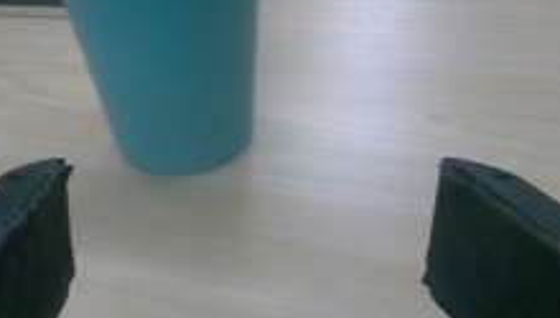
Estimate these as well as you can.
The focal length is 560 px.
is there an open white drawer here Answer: no
Calculate the distance from point (426, 54) to the cup at (156, 3). In meters, please. Answer: 0.164
